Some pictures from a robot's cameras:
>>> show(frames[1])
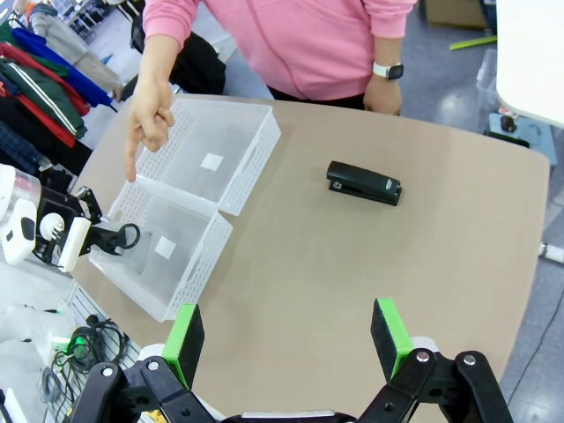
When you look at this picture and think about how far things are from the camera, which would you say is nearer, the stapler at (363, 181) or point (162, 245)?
Closer: the stapler at (363, 181)

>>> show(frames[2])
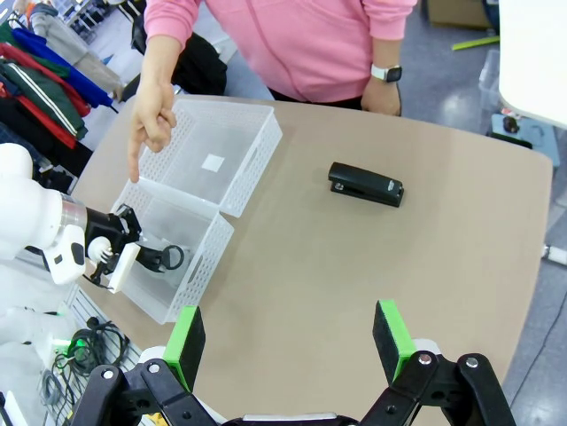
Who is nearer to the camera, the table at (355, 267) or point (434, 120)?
The table at (355, 267), by the look of it.

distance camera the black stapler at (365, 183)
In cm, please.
Around 46.7 cm.

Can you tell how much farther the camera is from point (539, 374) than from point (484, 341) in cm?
54.7 cm farther.

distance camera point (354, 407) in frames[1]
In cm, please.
Looks like 38.8 cm.

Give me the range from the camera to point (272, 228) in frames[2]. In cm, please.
55.5 cm from the camera.

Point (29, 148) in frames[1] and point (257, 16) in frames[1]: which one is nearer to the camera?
Point (257, 16) in frames[1] is in front.

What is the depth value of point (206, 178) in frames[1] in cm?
About 66.2 cm from the camera.

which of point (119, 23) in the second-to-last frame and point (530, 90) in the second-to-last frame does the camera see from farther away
Point (119, 23) in the second-to-last frame is further.

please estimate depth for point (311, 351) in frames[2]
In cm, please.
About 44.7 cm from the camera.

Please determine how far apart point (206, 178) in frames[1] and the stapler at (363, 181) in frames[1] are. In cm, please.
They're about 34.4 cm apart.

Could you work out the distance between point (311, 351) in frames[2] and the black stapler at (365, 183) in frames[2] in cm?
I get 26.2 cm.

